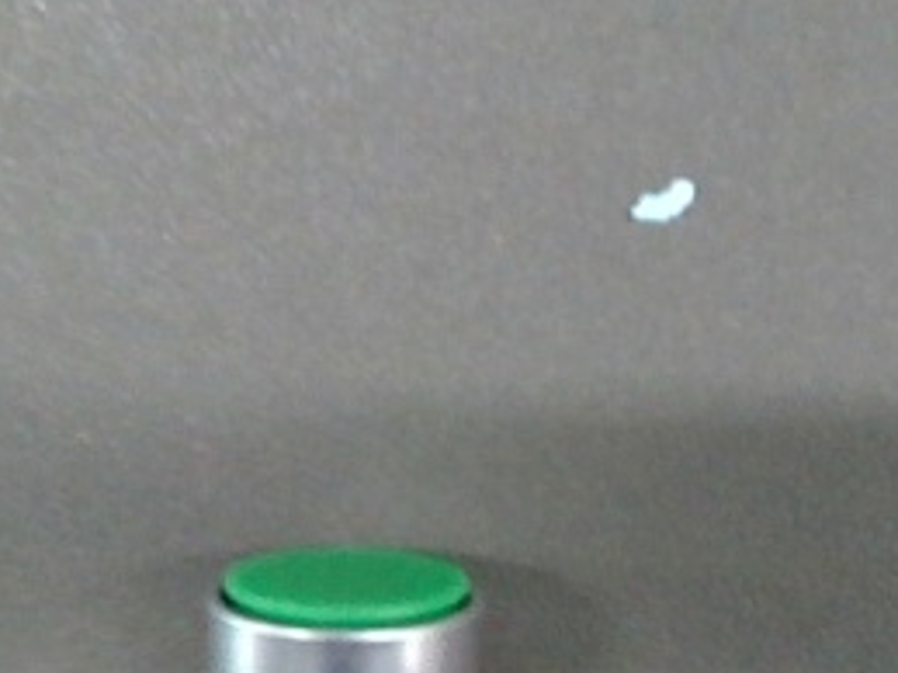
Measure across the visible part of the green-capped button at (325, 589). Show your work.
Physical size ≈ 2.4 cm
Edge pixels: (223, 589), (469, 589)
Size in pixels = 469 − 223 = 246 px
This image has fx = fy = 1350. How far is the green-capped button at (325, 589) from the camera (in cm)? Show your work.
Depth = focal length × physical size ÷ size in pixels = 1350 × 2.4 ÷ 246 = 13.2 cm
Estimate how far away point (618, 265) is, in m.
0.144
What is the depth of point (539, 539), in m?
0.150
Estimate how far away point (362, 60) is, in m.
0.140
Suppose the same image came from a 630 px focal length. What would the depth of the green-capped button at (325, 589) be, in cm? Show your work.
Depth = focal length × physical size ÷ size in pixels = 630 × 2.4 ÷ 246 = 6.1 cm
